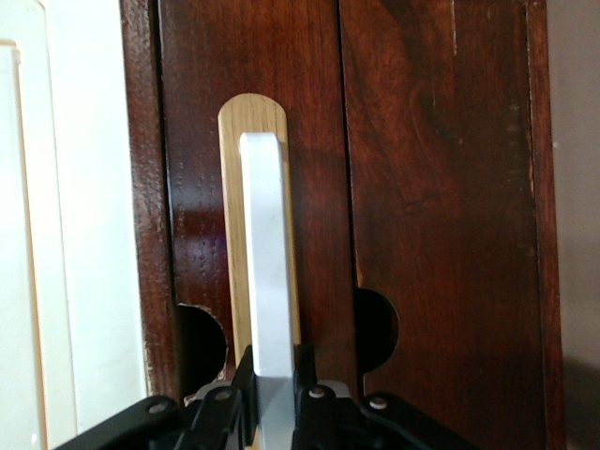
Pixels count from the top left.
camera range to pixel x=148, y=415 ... 103 millimetres
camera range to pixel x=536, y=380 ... 179 millimetres
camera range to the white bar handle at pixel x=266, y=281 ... 132 millimetres
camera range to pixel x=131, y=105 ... 148 millimetres
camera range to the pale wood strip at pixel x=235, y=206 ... 151 millimetres
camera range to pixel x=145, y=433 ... 98 millimetres
